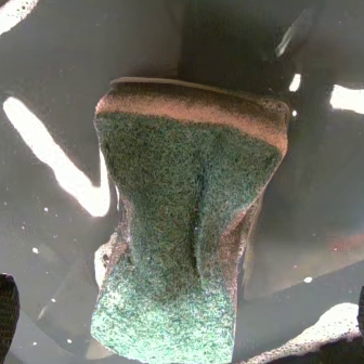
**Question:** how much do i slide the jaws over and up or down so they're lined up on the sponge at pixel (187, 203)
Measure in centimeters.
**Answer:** right: 0.1 centimeters, then up: 2.2 centimeters

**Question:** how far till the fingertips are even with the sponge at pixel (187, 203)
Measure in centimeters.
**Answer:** 1.1 centimeters

